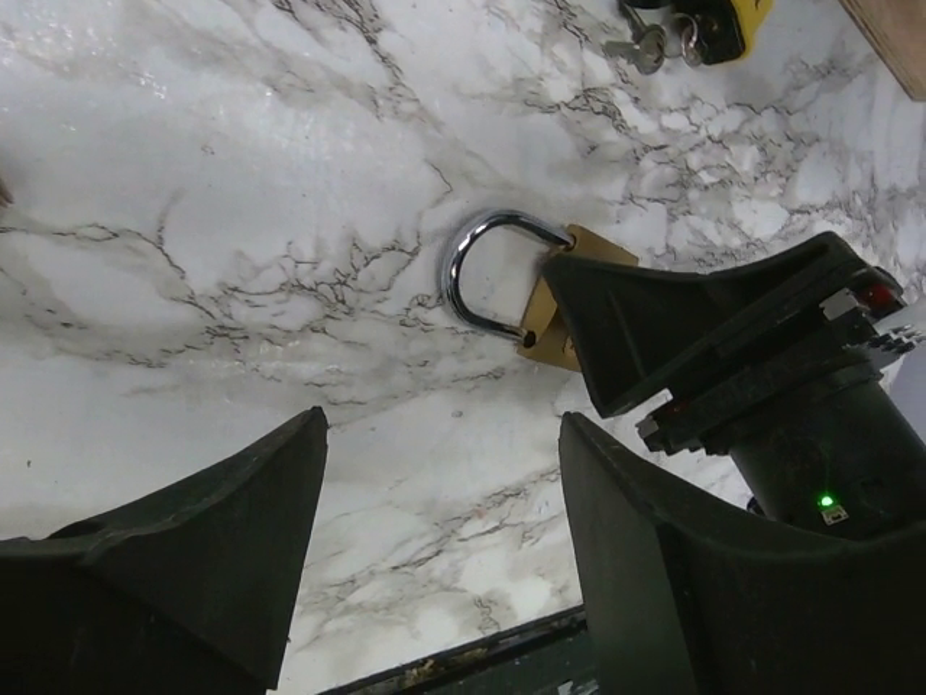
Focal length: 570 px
How far in front of the tool tip does the brass padlock near x=541, y=336 sit along the tool axis, ignoring sideways offset?

4.0 inches

what's the side-to-side gap from the fingers to the brass padlock near x=541, y=336

right: 1.7 inches

